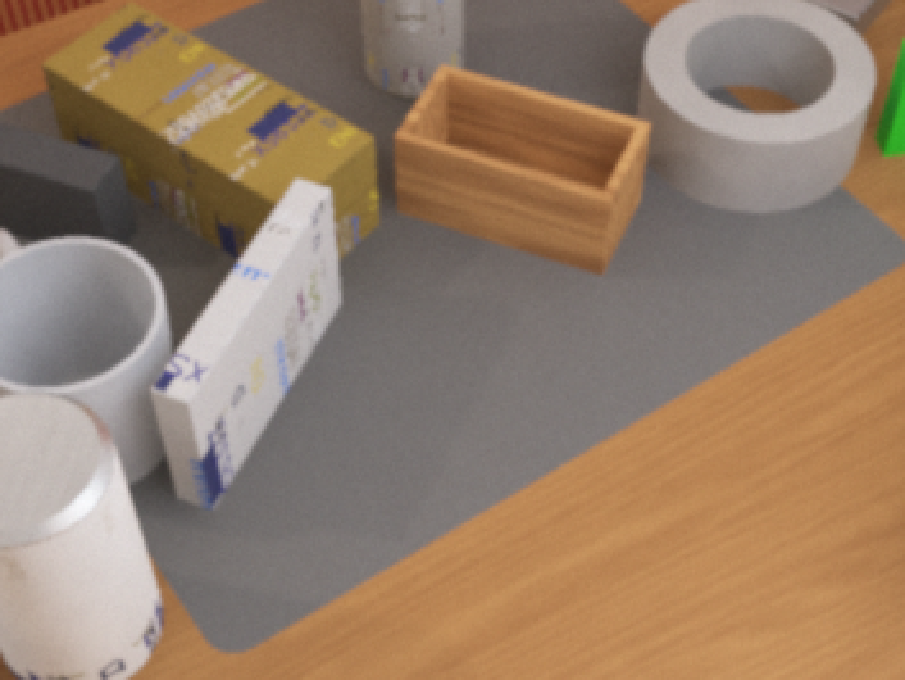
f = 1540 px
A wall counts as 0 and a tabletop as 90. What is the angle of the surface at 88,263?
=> 2°
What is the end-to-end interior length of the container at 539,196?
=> 3.9 in
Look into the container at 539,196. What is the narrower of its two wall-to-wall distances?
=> 1.9 in
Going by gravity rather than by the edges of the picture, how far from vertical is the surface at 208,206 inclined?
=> 0°
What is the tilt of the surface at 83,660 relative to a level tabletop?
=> 90°
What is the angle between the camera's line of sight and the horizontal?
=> 51°
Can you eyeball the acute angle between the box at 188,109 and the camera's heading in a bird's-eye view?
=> 52°
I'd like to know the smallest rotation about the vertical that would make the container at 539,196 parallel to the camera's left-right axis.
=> 23°
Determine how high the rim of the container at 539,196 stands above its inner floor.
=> 1.8 in
